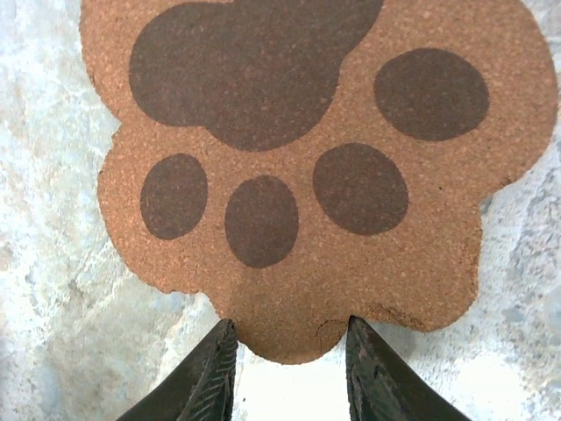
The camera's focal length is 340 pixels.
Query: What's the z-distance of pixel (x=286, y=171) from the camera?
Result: 3.4in.
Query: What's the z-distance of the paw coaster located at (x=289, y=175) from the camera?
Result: 3.4in.
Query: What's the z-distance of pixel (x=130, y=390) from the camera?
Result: 4.6in.
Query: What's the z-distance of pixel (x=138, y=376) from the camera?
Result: 4.5in.
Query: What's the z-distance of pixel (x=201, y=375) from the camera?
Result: 2.5in.
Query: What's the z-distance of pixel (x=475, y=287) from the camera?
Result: 3.2in.
